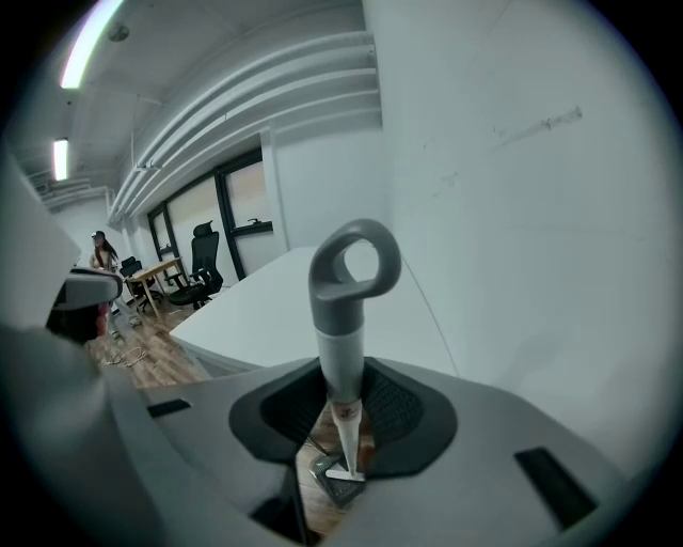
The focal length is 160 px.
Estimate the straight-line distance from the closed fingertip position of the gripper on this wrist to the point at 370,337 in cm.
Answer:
17.5

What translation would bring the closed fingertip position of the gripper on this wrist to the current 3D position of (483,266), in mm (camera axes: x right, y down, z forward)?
(158, -63, 33)

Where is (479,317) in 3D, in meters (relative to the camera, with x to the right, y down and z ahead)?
(0.154, 0.046, 0.145)

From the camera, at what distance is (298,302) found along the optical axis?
392 mm

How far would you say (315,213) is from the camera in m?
1.381

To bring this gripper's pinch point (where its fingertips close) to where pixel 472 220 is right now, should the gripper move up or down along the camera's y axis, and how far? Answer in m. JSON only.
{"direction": "up", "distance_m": 0.119}

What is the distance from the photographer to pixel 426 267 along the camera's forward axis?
0.341 m

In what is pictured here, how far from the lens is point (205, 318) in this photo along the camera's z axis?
346 millimetres

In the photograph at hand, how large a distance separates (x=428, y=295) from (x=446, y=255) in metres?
0.118

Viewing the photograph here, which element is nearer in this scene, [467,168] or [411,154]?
[467,168]

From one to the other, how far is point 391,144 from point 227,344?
1.042 m

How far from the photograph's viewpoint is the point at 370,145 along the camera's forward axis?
42.07 inches

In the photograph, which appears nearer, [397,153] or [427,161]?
[427,161]

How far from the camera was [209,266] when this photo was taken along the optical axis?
1.624m

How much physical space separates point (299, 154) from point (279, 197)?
424mm

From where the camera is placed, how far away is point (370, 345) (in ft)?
0.811

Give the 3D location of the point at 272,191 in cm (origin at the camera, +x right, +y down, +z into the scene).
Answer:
(-63.9, -78.2, 132.9)

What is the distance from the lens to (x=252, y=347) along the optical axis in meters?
0.260

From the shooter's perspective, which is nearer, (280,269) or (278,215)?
(280,269)

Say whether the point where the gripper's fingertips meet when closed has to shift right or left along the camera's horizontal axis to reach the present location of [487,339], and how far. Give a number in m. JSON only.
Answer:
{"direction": "right", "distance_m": 0.157}

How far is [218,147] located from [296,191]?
44.73 inches

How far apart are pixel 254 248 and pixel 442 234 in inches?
86.23

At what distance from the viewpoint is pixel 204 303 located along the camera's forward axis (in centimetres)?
160.5

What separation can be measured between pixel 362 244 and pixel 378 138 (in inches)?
36.56

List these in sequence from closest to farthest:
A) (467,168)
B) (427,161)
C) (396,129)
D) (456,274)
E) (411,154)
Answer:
(467,168) → (456,274) → (427,161) → (411,154) → (396,129)

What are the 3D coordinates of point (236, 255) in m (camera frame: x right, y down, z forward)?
(-1.485, -0.288, 2.036)

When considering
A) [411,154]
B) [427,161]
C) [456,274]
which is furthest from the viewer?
[411,154]
